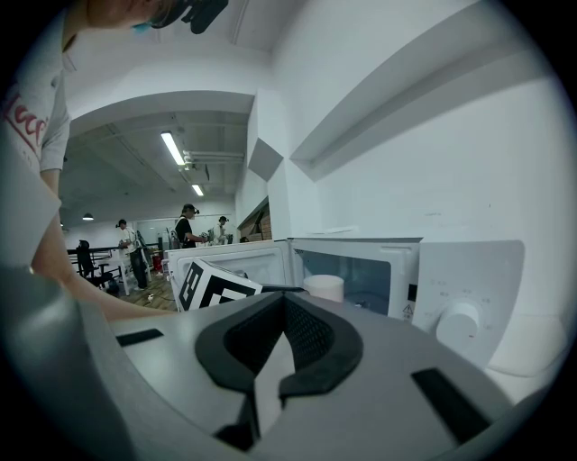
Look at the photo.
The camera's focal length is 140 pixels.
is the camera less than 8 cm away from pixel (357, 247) no
